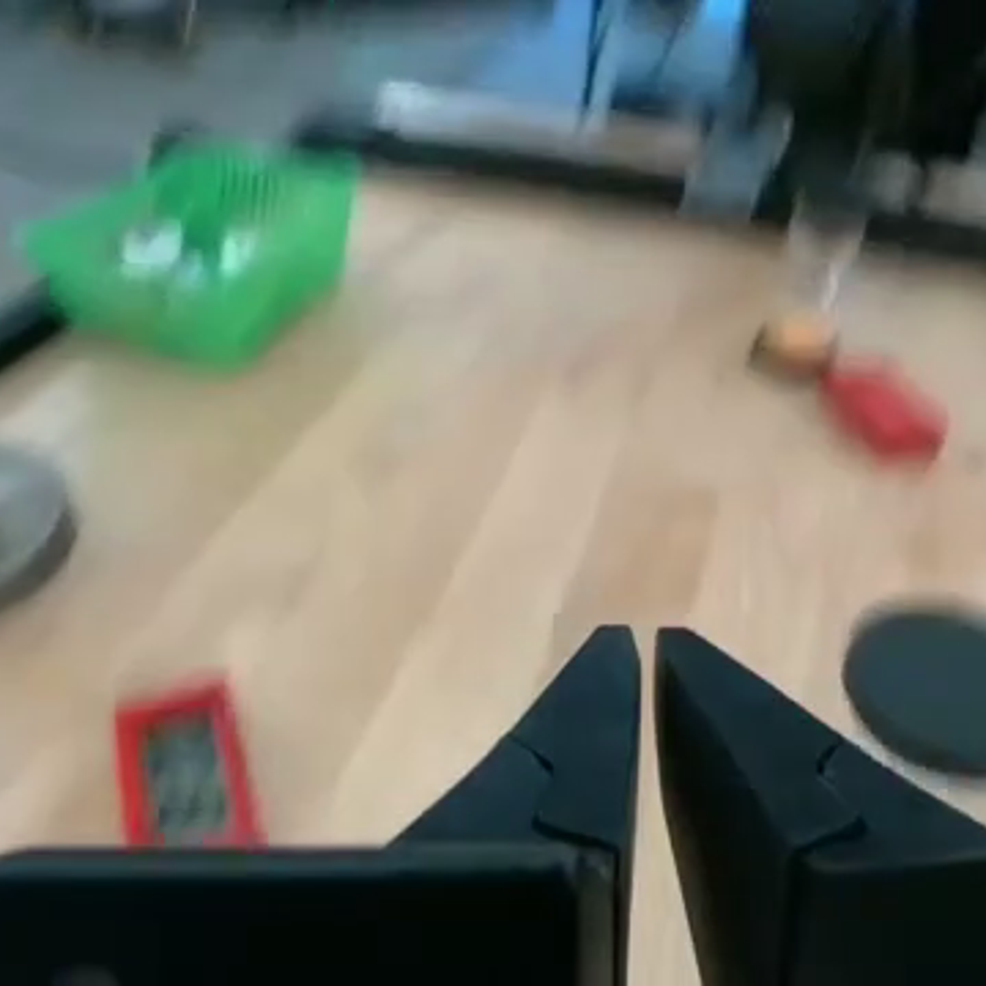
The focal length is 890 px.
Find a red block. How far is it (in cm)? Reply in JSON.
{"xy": [184, 760], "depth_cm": 26.0}
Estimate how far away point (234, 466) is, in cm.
38.6
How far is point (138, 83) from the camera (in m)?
3.289
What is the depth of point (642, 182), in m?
0.618
